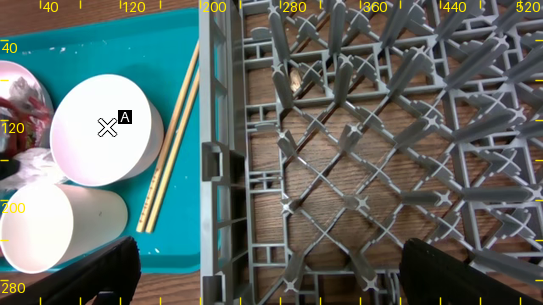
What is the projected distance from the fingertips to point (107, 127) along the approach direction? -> 22 cm
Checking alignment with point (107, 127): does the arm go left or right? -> Left
